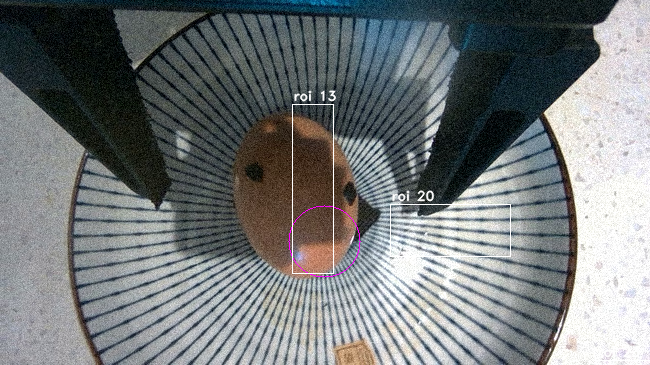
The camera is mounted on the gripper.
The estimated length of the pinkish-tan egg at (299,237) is 6cm.
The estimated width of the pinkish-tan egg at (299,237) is 4cm.
